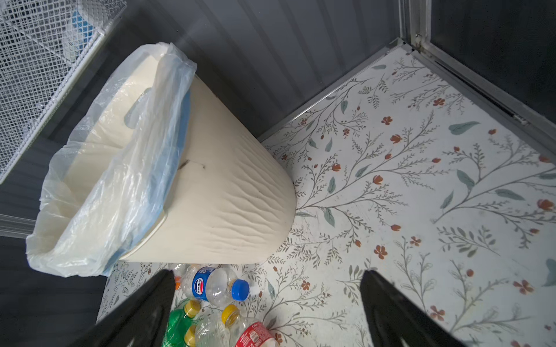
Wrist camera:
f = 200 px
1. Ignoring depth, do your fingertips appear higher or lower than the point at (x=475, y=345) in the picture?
higher
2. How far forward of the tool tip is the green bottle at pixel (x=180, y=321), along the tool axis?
17.1 cm
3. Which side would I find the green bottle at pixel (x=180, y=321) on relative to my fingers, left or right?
left
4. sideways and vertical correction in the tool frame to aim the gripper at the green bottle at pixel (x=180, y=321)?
left by 18.1 cm, down by 36.4 cm
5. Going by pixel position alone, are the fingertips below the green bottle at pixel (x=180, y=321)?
no
